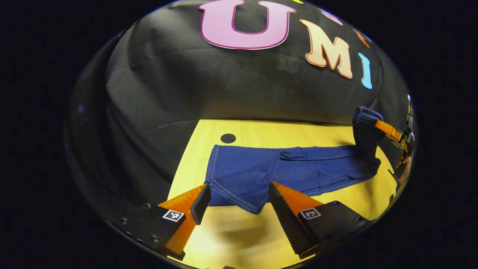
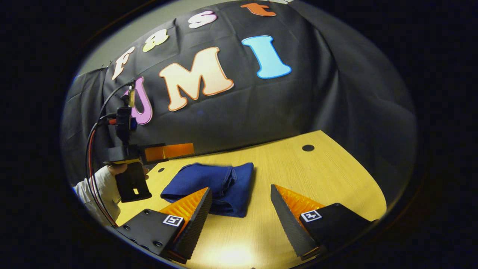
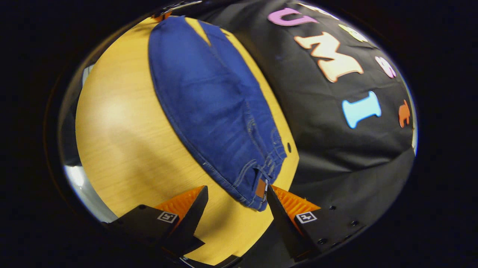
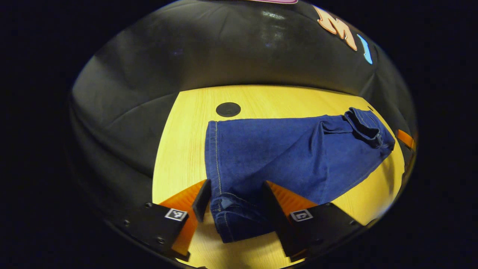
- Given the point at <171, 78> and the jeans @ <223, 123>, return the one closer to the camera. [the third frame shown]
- The point at <171, 78>
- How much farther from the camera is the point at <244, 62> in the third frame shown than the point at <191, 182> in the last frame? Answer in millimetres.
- 284 millimetres
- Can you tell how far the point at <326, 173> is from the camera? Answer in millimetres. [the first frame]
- 258 millimetres
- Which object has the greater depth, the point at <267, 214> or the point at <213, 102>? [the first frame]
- The point at <213, 102>
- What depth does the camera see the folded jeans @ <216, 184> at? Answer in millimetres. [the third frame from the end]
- 331 millimetres
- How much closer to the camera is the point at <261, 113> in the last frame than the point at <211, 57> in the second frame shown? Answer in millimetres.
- 198 millimetres
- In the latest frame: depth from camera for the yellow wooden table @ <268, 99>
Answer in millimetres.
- 282 millimetres
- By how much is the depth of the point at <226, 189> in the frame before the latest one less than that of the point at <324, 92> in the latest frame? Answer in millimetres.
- 147 millimetres
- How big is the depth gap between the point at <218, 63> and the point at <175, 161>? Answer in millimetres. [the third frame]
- 129 millimetres
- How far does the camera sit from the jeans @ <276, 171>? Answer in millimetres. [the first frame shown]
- 290 millimetres
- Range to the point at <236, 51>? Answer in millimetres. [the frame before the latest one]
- 404 millimetres
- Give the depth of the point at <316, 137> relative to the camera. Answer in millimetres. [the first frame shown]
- 417 millimetres
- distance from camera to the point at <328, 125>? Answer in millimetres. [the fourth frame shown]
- 201 millimetres
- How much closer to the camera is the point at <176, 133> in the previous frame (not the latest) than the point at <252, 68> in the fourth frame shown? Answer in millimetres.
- 117 millimetres
